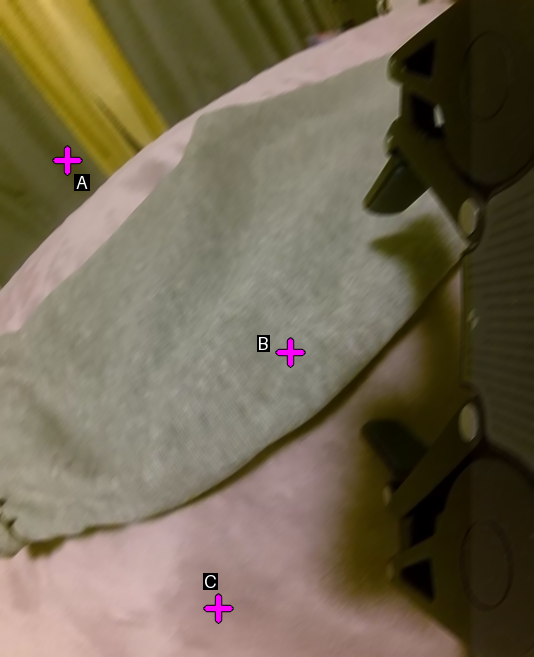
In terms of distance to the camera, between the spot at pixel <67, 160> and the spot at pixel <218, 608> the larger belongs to the spot at pixel <67, 160>.
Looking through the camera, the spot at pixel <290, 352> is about 15 cm away.
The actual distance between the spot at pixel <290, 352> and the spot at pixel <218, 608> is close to 12 cm.
